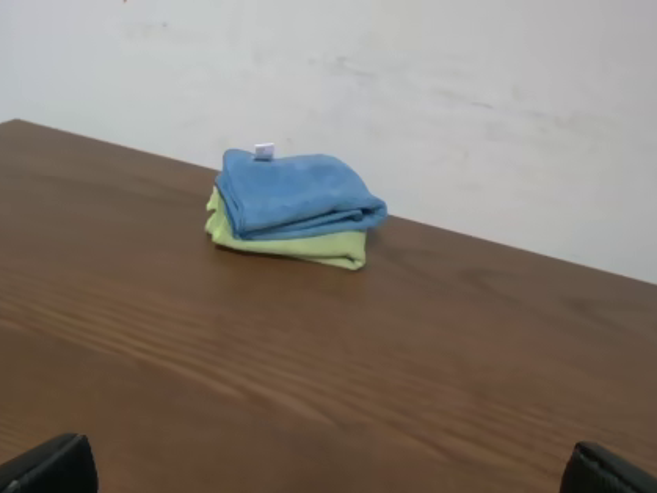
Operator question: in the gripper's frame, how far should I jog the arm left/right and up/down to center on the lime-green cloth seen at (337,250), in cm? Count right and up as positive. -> 1.2, -11.1
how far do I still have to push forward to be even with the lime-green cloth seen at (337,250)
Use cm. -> 37.4
